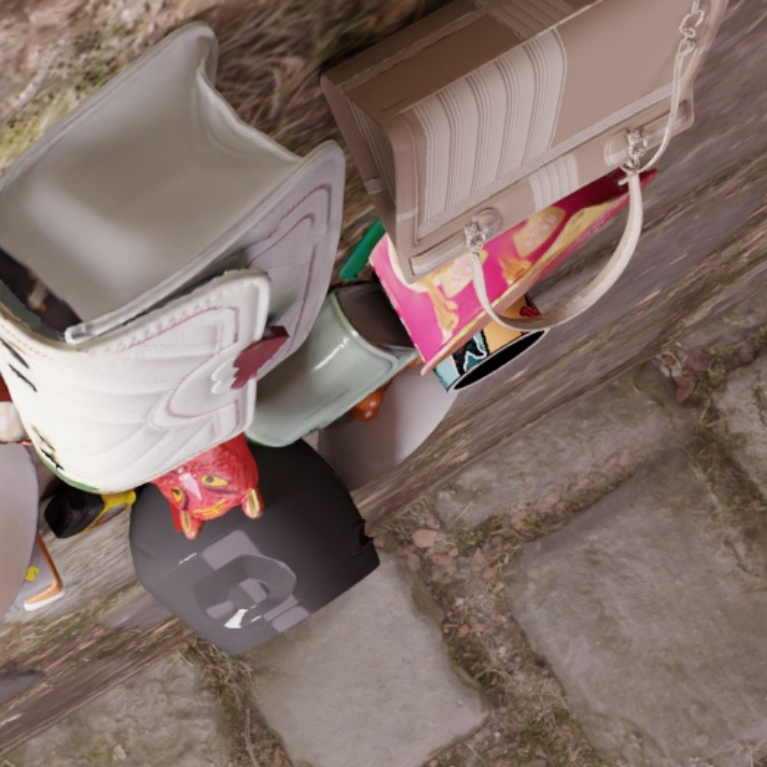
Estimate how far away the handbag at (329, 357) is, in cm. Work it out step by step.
Opposite edges: (246, 433), (399, 320)
Actual size ≈ 13.6 cm
Size in pixels = √((399 − 246)² + (433 − 320)²) = 190 px
Focal length ≈ 1350 px
Depth = focal length × actual size / size in pixels = 1350 × 13.6 / 190 = 96.6 cm
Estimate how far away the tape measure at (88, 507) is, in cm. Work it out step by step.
Opposite edges: (44, 496), (131, 505)
Actual size ≈ 6.5 cm
Size in pixels = √((131 − 44)² + (505 − 496)²) = 87 px
Depth = focal length × actual size / size in pixels = 1350 × 6.5 / 87 = 100.9 cm
